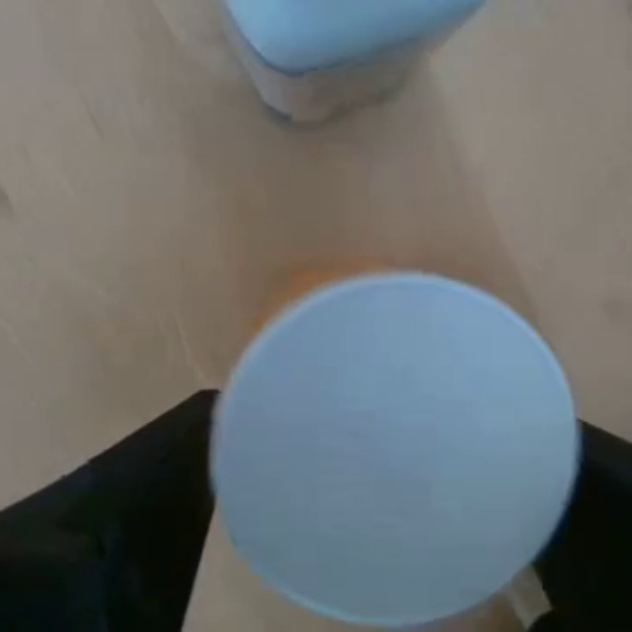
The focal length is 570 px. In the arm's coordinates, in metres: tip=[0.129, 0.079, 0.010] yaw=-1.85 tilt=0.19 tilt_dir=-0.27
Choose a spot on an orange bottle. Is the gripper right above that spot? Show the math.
Orange bottle: at (397, 446)
Going straight down, the gripper lands at: (370, 407)
Error right in the image ≈ 0.000 m
Error up in the image ≈ 0.007 m (measured in the arm's xy plane; from this camera angle, the point appears below the landing spot)
Image right, in the arm's axes = (cos(yaw), sin(yaw)) = (cos(-1.85), sin(-1.85)) = (-0.276, -0.961)
Image up, in the arm's axes = (-sin(yaw), cos(yaw)) = (0.961, -0.276)
Move = error right × image right + error up × image up = 0.000 × (-0.276, -0.961) + 0.007 × (0.961, -0.276) = (0.007, -0.002) m
Goal = tip + move = (0.129, 0.079) + (0.007, -0.002) = (0.136, 0.077) m
Distance to move = √(0.007² + (-0.002)²) = 0.007 m
Lined up (within 0.02 m)? 0.007 < 0.02, so yes
